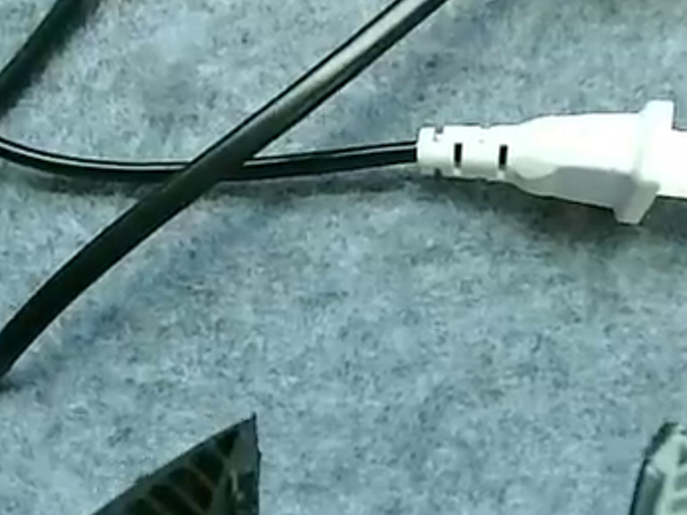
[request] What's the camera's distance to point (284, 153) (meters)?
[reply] The picture puts point (284, 153) at a depth of 0.163 m.
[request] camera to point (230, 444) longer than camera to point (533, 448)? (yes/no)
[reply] No.
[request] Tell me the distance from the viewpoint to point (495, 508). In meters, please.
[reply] In camera coordinates, point (495, 508) has a depth of 0.160 m.
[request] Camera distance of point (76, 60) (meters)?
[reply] Along the camera's viewing axis, point (76, 60) is 0.167 m out.
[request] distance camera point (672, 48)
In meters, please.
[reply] Point (672, 48) sits 0.160 m from the camera.
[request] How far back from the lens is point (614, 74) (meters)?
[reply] In camera coordinates, point (614, 74) has a depth of 0.160 m.
